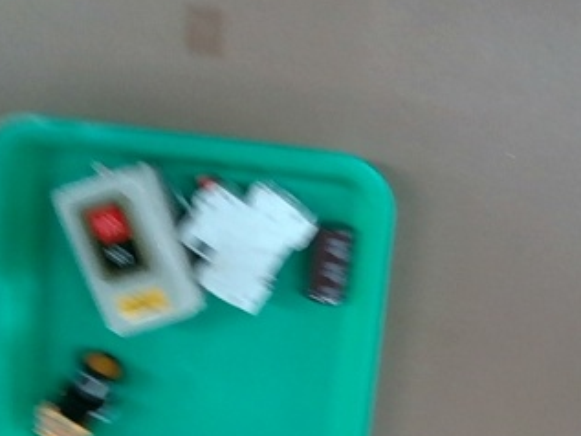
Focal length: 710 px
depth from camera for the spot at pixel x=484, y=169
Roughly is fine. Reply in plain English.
Somewhere near 0.47 meters.
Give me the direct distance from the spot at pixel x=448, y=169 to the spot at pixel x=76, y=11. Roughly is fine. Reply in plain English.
Somewhere around 0.26 meters.
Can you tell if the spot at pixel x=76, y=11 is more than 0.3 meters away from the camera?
Yes.
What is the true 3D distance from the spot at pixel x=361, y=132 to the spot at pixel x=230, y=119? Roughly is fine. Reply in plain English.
Straight line: 0.09 meters.
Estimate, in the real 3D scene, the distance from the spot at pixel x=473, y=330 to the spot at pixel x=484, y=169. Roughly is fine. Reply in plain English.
Best guess: 0.11 meters.
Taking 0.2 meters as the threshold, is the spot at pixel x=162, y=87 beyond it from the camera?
Yes.
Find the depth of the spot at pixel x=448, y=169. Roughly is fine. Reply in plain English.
The depth is 0.47 meters.
